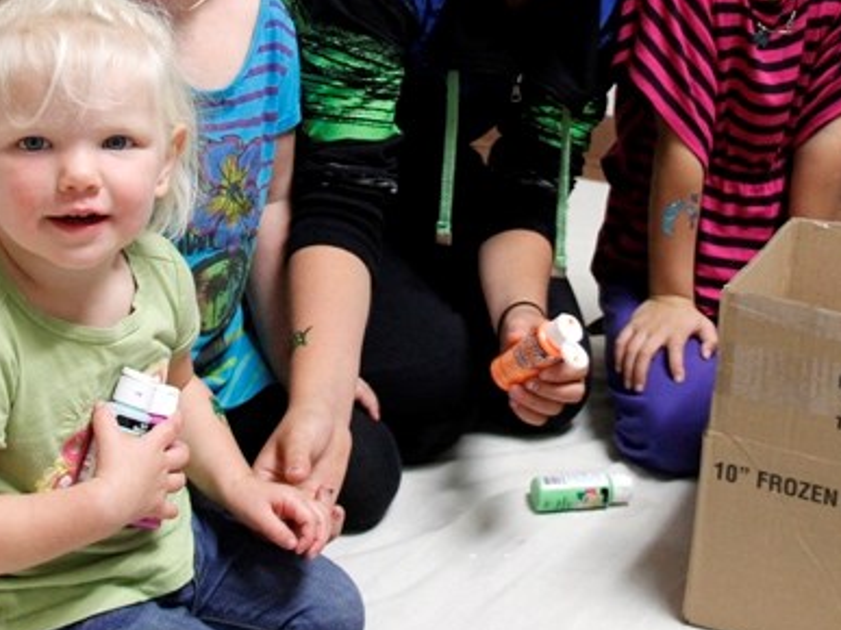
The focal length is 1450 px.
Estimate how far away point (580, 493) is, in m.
1.478
